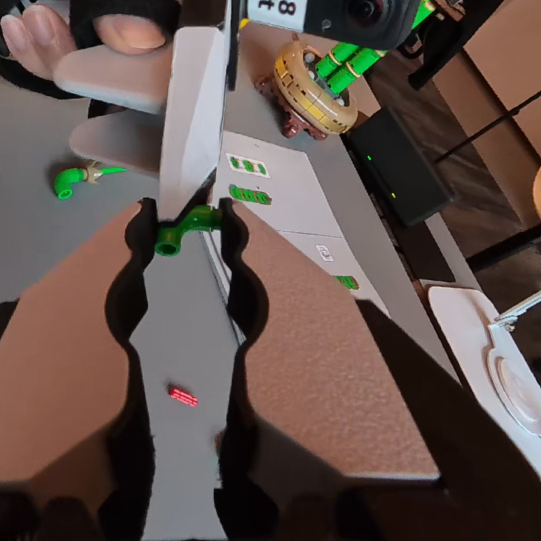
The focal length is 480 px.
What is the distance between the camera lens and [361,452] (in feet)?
0.233

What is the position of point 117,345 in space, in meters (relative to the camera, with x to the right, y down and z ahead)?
(-0.028, 0.013, 0.082)

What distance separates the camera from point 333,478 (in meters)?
0.068

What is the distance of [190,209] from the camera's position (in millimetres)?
138

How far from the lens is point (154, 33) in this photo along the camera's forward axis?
158 mm

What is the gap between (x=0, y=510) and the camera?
57 millimetres

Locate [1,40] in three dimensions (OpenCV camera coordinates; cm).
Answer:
(-11.6, -9.9, 18.5)

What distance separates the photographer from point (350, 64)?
44.4 cm

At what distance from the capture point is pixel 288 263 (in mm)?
107

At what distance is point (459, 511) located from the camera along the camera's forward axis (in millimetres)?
66

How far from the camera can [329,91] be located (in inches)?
17.96
